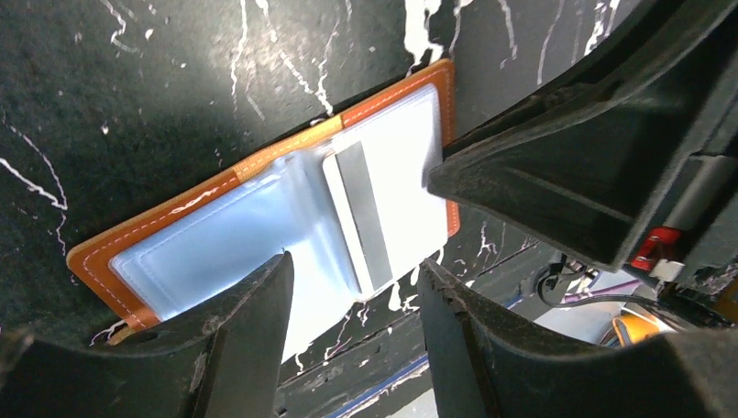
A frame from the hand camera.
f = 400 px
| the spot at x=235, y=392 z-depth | 8.0 cm |
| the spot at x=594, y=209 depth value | 14.9 cm |
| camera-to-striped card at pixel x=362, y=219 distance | 17.4 cm |
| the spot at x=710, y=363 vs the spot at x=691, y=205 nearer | The spot at x=710, y=363 |
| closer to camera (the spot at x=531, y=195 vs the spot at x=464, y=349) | The spot at x=464, y=349 |
